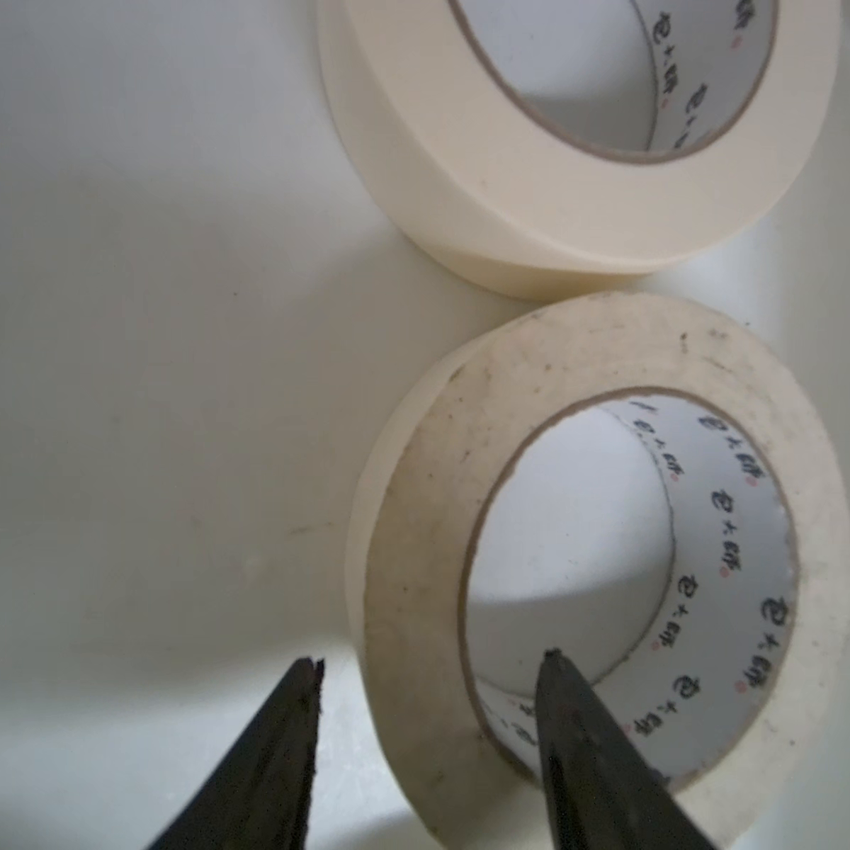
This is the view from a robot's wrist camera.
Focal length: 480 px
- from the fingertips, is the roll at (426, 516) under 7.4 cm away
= Yep.
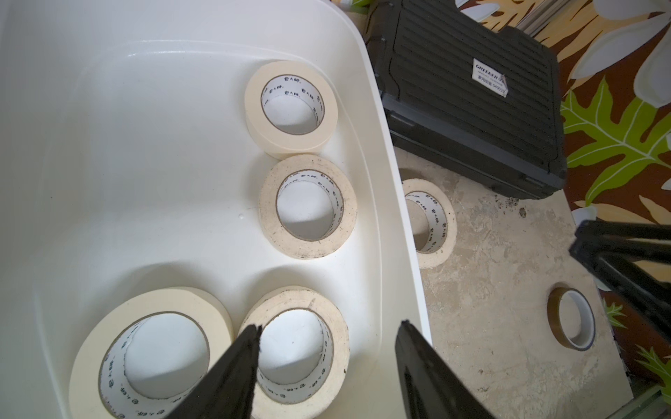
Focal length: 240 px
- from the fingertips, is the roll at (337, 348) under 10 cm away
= Nope.
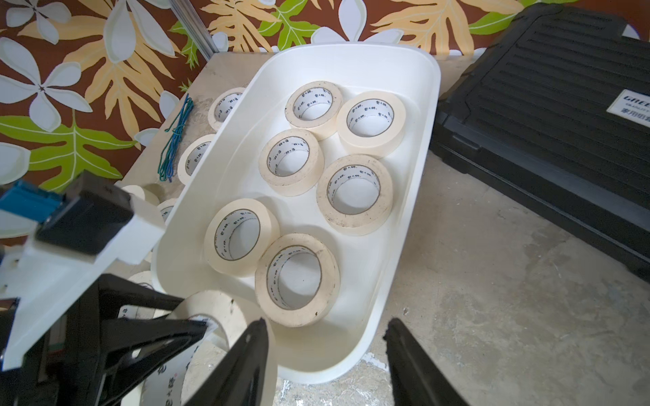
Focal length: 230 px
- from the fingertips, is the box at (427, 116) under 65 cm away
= Yep.
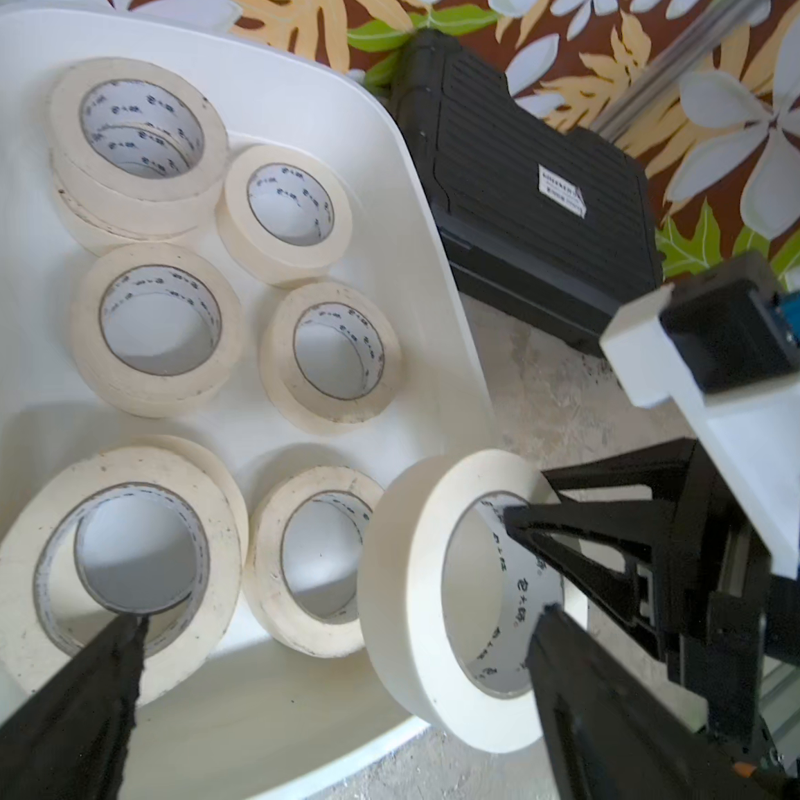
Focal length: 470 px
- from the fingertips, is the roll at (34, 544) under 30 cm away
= Yep.
